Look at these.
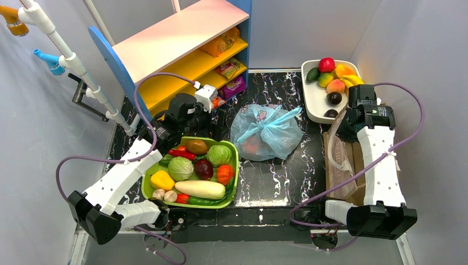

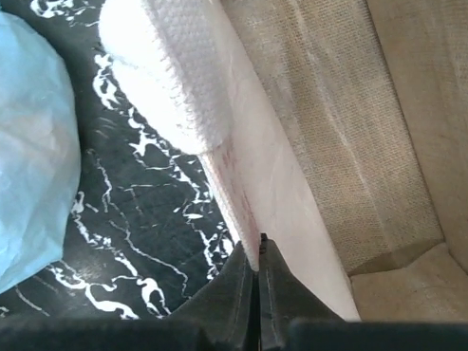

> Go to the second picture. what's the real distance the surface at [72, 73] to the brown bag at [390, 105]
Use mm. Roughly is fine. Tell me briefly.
Best guess: 256 mm.
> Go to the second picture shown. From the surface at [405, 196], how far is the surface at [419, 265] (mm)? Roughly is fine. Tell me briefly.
I'd say 70 mm.
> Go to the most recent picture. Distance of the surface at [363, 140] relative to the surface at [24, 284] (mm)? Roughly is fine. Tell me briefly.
Around 338 mm, point to point.
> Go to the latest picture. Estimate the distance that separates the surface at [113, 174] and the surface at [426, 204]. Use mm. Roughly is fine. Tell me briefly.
Around 277 mm, point to point.
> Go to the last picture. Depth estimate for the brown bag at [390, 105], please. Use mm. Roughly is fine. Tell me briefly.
331 mm or so.
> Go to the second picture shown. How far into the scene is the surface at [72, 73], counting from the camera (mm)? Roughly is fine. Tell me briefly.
I'd estimate 337 mm.
